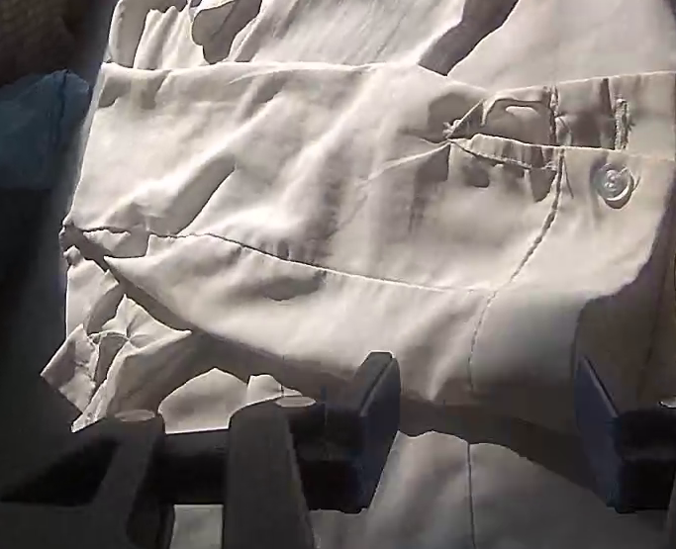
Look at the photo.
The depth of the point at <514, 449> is 22 centimeters.
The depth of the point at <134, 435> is 8 centimeters.
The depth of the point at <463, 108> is 26 centimeters.
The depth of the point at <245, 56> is 40 centimeters.
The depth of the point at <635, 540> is 18 centimeters.
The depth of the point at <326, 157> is 31 centimeters.
